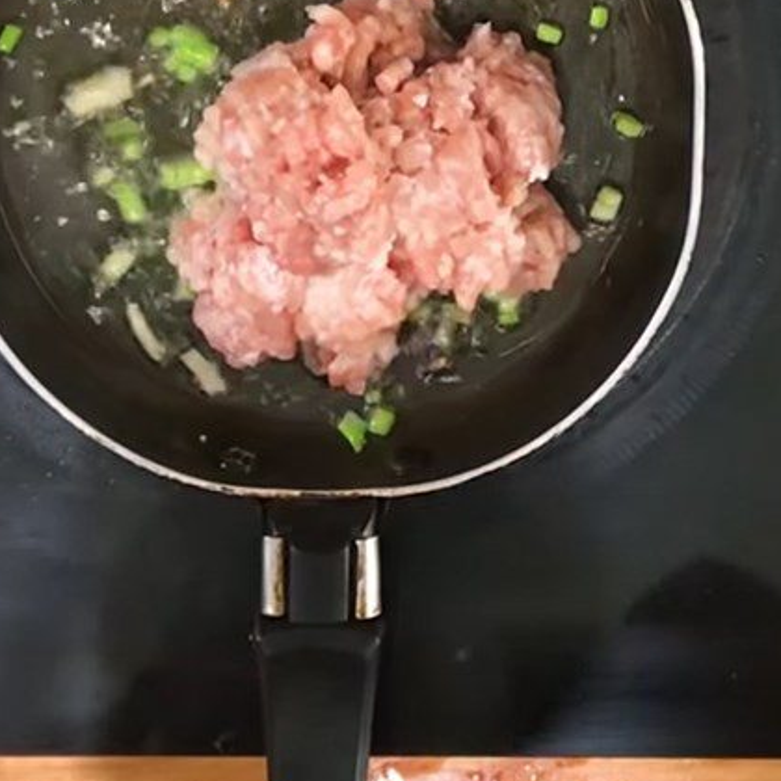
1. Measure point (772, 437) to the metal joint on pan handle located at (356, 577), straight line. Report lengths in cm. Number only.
11.3
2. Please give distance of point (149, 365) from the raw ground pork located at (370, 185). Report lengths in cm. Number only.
7.8
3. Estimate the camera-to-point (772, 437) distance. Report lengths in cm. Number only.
55.8
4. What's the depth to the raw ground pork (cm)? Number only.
53.0
